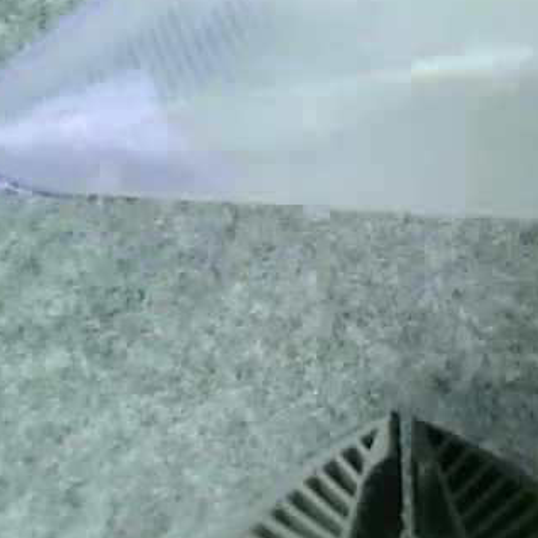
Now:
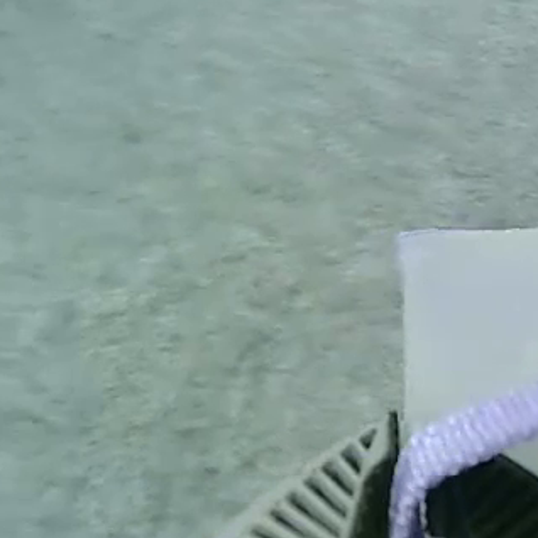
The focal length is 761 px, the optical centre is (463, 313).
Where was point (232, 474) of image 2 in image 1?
[10, 286]
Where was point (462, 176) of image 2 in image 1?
out of view
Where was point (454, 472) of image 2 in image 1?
moved
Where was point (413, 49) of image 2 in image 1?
out of view
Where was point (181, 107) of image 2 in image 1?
out of view
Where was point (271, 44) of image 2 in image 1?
out of view
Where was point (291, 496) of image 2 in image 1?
on the gripper
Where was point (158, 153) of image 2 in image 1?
out of view
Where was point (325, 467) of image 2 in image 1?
on the gripper
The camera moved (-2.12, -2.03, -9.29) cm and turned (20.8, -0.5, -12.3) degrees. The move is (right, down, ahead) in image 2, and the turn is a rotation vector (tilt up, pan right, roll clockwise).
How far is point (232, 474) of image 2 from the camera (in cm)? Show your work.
Same point in image 1: (10, 286)
Lens distortion: small
Without the rotation = (10, 286) rotated by (-20.8, 0.5, 12.3) degrees = (-8, 467)
Disparity in x = -8 - 232 = -240 px
Pixels from centre = -8 - 463 = -471 px
Depth = (focal length * move right - pixels from centre * move ahead) / disparity = (761 * (-2.12) - (-471) * (-9.29)) / (-240) = (-1613.32 - 4375.59) / (-240) = -5988.91 / (-240) = 25.0 cm
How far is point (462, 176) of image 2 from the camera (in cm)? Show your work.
Same point in image 1: out of view, so can't triangulate
Depth ≈ 33.8 cm
